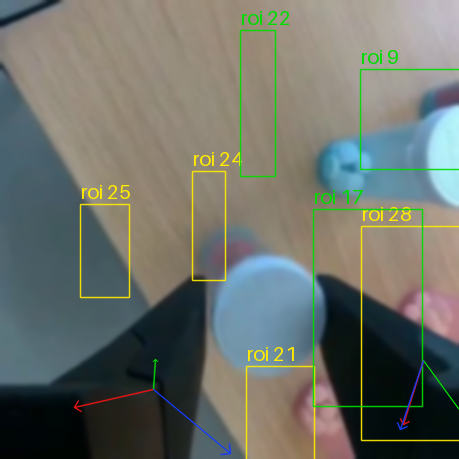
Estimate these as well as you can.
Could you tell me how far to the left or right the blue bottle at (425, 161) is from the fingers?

Right by 37 mm.

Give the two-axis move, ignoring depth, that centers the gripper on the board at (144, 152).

Left by 41 mm / up by 30 mm.

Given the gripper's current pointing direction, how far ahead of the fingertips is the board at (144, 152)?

47 mm.

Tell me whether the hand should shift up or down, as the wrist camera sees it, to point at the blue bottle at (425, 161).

Up.

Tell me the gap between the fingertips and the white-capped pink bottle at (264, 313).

21 mm.

